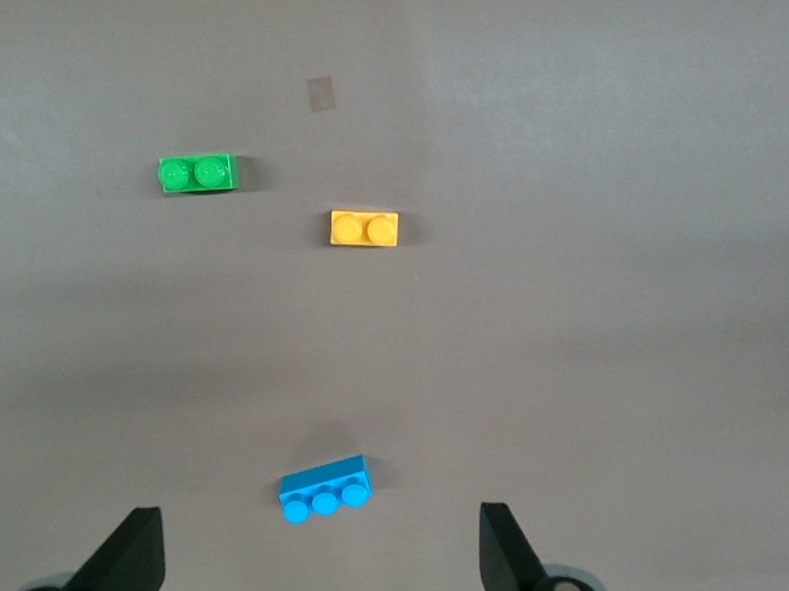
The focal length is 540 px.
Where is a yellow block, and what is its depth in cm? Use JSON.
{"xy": [358, 229], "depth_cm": 49.3}
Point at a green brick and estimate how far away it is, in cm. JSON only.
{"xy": [198, 171], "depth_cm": 47.3}
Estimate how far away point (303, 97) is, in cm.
50.5
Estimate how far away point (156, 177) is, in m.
0.516
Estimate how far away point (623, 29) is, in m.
0.501
